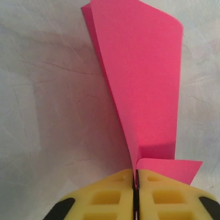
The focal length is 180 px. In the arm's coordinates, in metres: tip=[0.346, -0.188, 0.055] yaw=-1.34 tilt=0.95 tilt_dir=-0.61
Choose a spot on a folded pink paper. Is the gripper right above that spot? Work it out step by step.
Folded pink paper: at (141, 91)
Where the gripper would land: (94, 168)
Offset right in the image ≈ 0.038 m
Offset up in the image ≈ 0.056 m
Image right, in the arm's axes = (cos(yaw), sin(yaw)) = (cos(-1.34), sin(-1.34)) = (0.229, -0.973)
Image up, in the arm's axes = (-sin(yaw), cos(yaw)) = (0.973, 0.229)
Move = offset right × image right + offset up × image up = 0.038 × (0.229, -0.973) + 0.056 × (0.973, 0.229) = (0.063, -0.024) m
Target = tip + move = (0.346, -0.188) + (0.063, -0.024) = (0.409, -0.212) m
Length of the move = √(0.063² + (-0.024)²) = 0.067 m
Lined up (within 0.02 m)? 0.067 ≥ 0.02, so no
